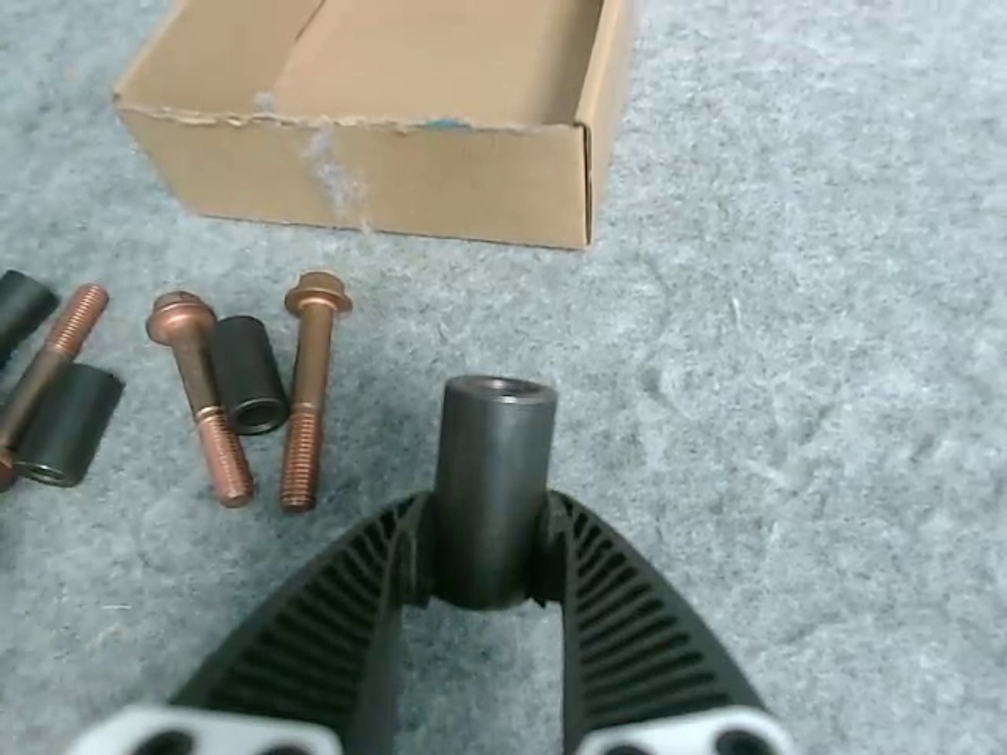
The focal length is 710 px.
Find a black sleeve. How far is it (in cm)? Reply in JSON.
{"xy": [491, 463], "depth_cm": 11.9}
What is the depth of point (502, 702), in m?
0.169
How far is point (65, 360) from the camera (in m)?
0.231
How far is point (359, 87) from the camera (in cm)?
29.2
